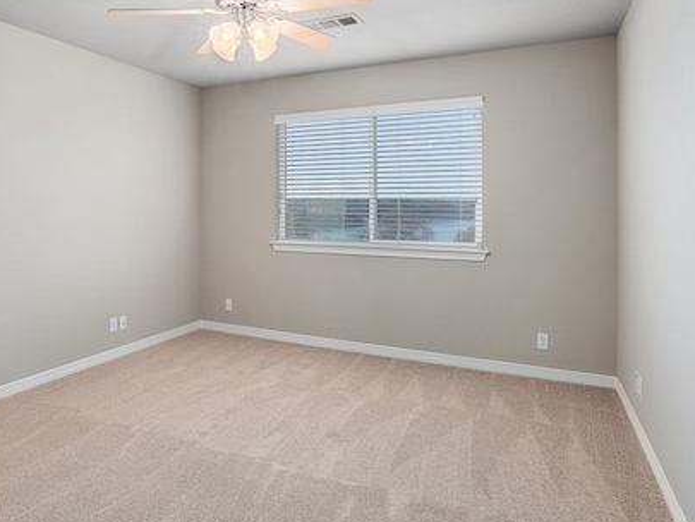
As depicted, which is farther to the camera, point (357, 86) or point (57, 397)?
point (357, 86)

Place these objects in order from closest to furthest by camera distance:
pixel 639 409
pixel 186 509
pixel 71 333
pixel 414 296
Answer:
1. pixel 186 509
2. pixel 639 409
3. pixel 71 333
4. pixel 414 296

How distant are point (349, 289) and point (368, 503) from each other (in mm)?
2609

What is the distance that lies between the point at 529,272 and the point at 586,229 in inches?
20.2

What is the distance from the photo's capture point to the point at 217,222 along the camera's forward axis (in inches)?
212

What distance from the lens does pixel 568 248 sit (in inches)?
166

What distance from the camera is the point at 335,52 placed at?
4.21 metres

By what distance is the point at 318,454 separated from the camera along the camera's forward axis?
286cm

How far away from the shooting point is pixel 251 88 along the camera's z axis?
511 cm

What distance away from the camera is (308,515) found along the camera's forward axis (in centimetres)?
229

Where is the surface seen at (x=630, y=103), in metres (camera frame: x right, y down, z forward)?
(1.75, -0.99, 3.45)

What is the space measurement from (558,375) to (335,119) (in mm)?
2853

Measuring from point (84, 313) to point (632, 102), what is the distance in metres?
4.21

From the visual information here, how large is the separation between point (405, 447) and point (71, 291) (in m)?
2.81

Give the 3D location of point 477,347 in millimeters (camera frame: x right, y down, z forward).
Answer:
(1056, 713, 4522)

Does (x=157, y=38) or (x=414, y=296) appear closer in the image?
(x=157, y=38)

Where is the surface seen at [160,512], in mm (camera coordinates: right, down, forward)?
(-825, 1099, 2229)

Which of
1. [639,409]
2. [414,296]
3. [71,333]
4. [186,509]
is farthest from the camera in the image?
[414,296]

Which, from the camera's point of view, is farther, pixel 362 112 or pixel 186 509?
pixel 362 112

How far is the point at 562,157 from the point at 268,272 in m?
2.78

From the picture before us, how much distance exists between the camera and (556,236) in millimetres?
4232

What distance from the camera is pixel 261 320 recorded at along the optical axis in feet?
17.2

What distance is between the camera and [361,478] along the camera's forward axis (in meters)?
2.64
